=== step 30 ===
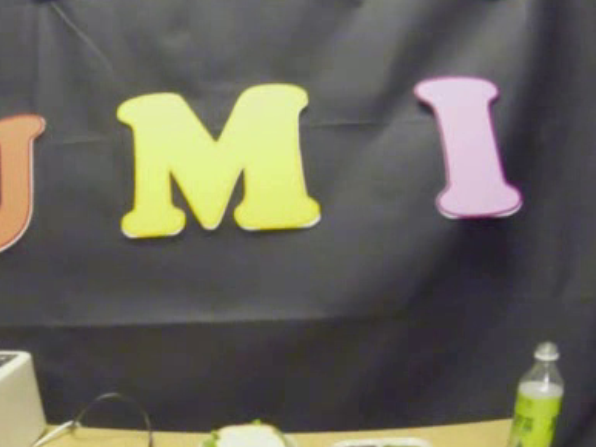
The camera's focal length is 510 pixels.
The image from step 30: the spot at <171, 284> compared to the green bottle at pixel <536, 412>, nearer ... The green bottle at pixel <536, 412>
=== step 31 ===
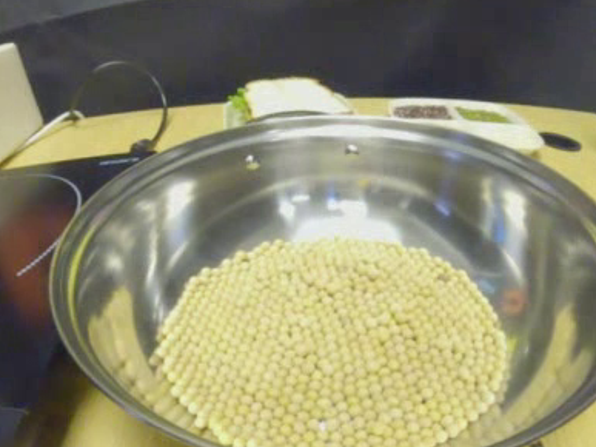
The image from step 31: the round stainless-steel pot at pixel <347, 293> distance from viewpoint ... 28.9 centimeters
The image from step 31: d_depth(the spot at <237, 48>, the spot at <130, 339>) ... 52.0 centimeters
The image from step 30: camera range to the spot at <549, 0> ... 90.9 centimeters
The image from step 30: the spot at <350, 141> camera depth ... 92.6 centimeters
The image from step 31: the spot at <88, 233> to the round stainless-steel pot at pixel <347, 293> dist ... 15.5 centimeters
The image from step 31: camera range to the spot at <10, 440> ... 15.4 centimeters
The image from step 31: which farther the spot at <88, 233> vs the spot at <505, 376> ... The spot at <88, 233>
